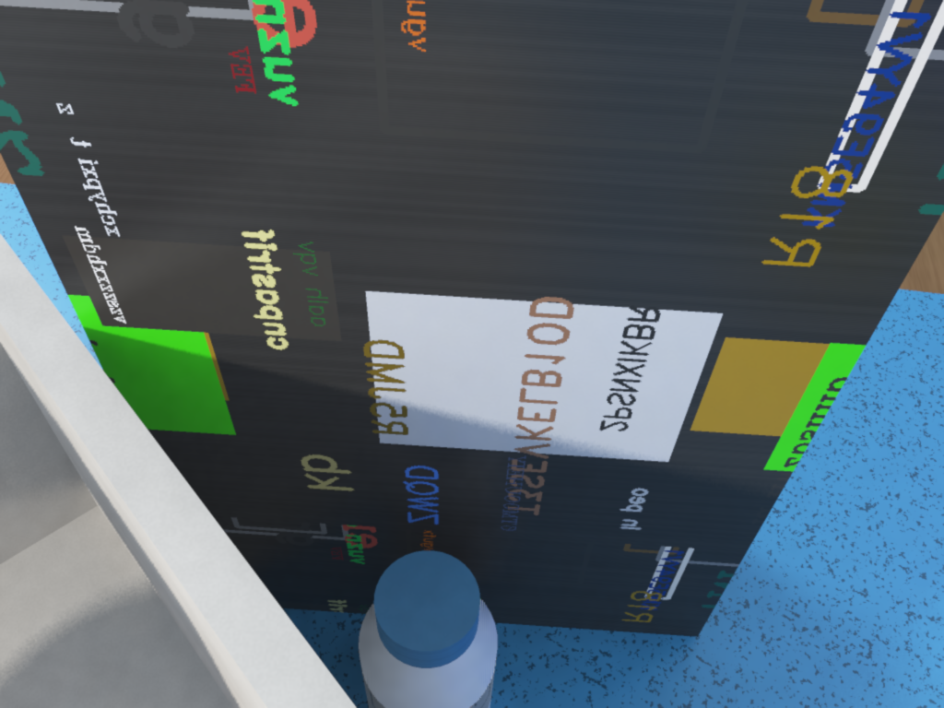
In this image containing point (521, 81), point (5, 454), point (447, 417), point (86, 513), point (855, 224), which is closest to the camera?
point (521, 81)

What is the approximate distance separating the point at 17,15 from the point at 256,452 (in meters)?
0.141

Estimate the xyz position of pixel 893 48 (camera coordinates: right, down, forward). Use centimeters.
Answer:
(7.2, -5.2, 15.4)

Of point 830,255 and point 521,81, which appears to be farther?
point 830,255

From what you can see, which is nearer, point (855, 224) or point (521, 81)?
point (521, 81)

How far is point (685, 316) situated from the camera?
210 millimetres

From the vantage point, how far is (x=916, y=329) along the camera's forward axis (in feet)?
1.504

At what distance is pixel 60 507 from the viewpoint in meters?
0.366

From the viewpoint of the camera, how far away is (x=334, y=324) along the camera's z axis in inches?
8.65

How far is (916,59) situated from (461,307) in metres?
0.105

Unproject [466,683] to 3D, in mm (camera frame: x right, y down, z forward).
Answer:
(-2, 97, 266)

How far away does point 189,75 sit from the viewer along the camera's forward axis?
167 mm

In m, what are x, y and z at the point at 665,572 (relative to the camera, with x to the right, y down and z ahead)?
(0.067, 0.076, 0.313)

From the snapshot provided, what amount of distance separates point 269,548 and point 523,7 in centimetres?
22.2

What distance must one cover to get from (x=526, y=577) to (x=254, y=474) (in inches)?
4.16

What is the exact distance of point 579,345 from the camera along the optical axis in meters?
0.220

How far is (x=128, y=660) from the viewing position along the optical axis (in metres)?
0.340

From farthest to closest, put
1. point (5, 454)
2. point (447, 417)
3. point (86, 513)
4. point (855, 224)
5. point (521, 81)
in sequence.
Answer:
1. point (86, 513)
2. point (5, 454)
3. point (447, 417)
4. point (855, 224)
5. point (521, 81)

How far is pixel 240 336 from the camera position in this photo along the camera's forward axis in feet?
0.740

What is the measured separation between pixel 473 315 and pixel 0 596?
0.254 meters

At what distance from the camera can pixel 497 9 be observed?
15.3 centimetres

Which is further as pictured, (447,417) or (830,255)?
(447,417)

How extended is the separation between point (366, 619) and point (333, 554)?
0.139 ft
